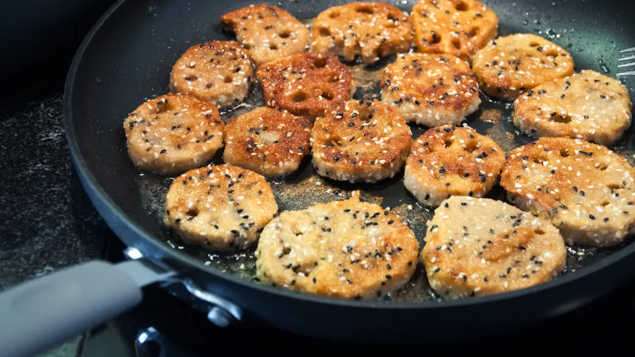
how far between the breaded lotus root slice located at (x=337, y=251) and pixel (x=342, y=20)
17.1 cm.

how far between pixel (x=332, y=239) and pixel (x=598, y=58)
20.4 cm.

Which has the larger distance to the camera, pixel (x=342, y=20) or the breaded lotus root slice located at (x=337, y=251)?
Pixel (x=342, y=20).

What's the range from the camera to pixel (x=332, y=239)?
44.9 cm.

